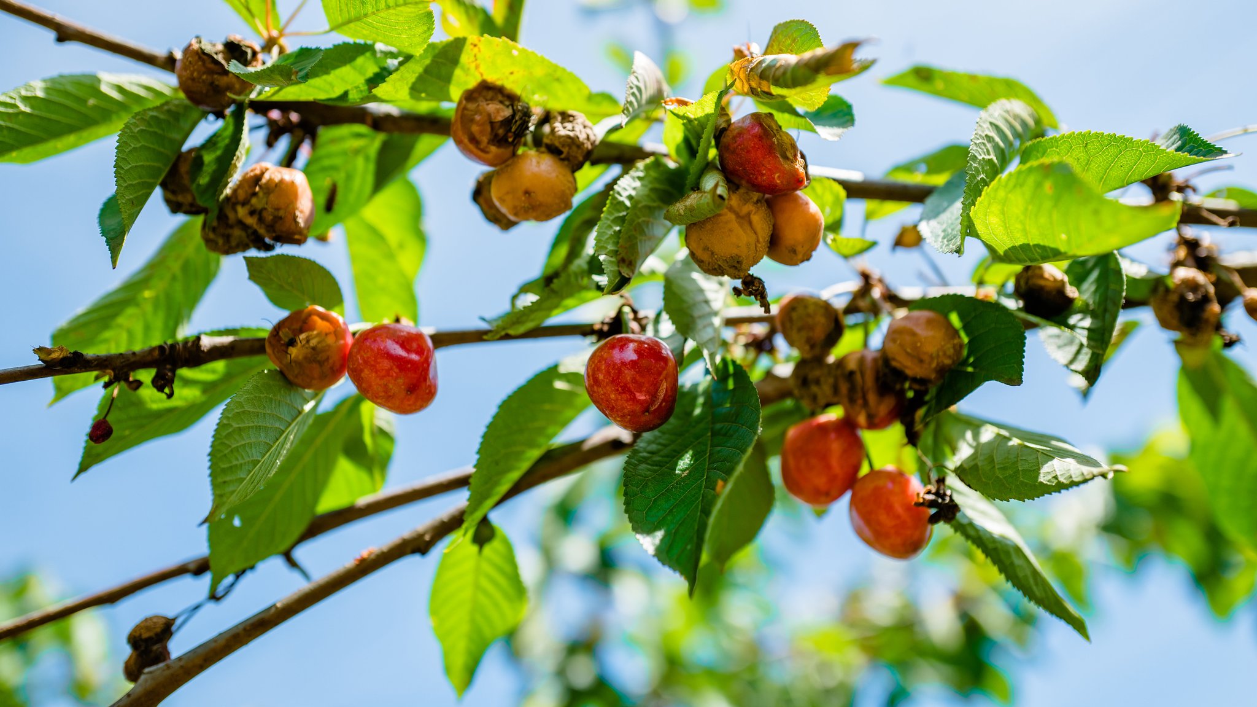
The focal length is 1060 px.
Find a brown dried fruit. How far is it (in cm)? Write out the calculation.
Position in the image: (731, 236)
Edge pixels: (700, 269), (765, 201)
Size in pixels = √((765 − 700)² + (269 − 201)²) = 94 px
Real size ≈ 1.9 cm
Depth = focal length × real size / size in pixels = 1060 × 1.9 / 94 = 21.4 cm
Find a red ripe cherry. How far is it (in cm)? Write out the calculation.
Position in the image: (633, 381)
Edge pixels: (609, 338), (659, 425)
Size in pixels = √((659 − 609)² + (425 − 338)²) = 100 px
Real size ≈ 2.1 cm
Depth = focal length × real size / size in pixels = 1060 × 2.1 / 100 = 22.3 cm
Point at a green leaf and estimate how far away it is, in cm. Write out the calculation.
Position in the image: (493, 68)
Edge pixels: (400, 68), (618, 101)
Size in pixels = √((618 − 400)² + (101 − 68)²) = 220 px
Real size ≈ 5.2 cm
Depth = focal length × real size / size in pixels = 1060 × 5.2 / 220 = 25.1 cm
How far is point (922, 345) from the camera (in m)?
0.238
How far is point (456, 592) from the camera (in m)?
0.295
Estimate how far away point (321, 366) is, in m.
0.236
